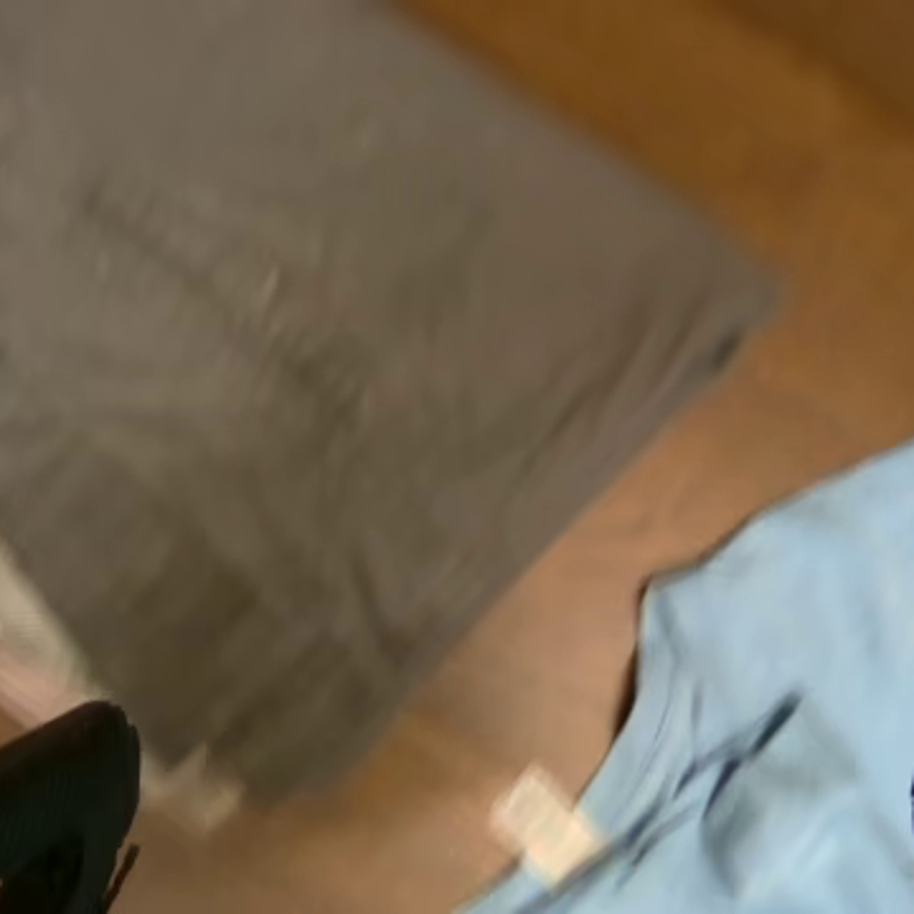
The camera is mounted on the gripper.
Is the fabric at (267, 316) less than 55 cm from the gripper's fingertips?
Yes
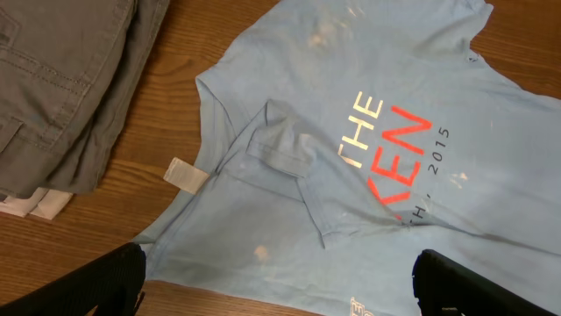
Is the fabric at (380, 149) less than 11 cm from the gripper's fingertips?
No
